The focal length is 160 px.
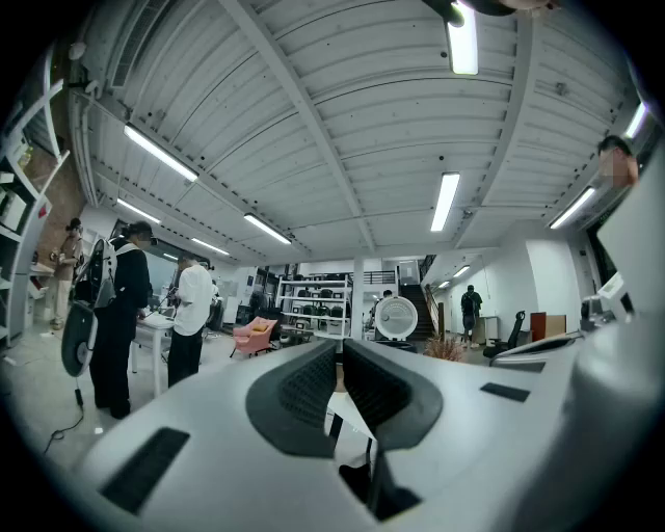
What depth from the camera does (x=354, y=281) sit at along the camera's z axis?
3.916m

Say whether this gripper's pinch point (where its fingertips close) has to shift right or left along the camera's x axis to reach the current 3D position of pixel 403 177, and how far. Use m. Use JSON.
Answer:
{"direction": "right", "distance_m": 0.925}

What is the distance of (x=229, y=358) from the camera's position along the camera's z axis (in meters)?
2.350

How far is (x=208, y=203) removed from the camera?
2.545 m

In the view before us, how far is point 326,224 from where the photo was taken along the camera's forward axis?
3244mm

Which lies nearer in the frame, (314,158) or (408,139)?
(408,139)

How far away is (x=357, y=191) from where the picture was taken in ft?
7.511

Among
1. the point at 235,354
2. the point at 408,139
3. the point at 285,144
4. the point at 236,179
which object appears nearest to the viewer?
the point at 408,139

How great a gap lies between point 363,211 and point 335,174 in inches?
43.33

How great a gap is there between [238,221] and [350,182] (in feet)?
8.904

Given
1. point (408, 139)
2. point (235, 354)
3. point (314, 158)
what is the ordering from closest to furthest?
point (408, 139)
point (314, 158)
point (235, 354)

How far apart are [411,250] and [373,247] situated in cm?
97.8

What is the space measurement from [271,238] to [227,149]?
2574 millimetres

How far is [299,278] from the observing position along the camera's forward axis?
4.197 m

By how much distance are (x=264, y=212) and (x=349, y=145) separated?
6.919 feet

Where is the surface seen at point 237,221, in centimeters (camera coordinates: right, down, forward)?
(-229.3, -98.6, 322.5)

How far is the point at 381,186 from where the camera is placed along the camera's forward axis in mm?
2137

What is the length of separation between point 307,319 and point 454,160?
4.225 metres

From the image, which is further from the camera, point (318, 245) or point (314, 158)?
point (318, 245)

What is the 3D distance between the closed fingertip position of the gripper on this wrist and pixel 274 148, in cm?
225.6

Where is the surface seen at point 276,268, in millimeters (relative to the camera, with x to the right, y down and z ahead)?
(-2037, 153, 5190)

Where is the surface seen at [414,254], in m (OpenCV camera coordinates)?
(1.922, -0.250, 3.629)

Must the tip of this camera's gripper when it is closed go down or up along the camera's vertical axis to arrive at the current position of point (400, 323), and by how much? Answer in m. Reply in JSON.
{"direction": "down", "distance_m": 0.320}

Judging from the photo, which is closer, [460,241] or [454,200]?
[454,200]

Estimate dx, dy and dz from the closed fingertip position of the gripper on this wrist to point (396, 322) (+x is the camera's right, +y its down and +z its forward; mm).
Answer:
(372, 317, 810)

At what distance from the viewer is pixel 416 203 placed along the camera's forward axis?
2.361m

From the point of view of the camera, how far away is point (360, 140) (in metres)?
1.493
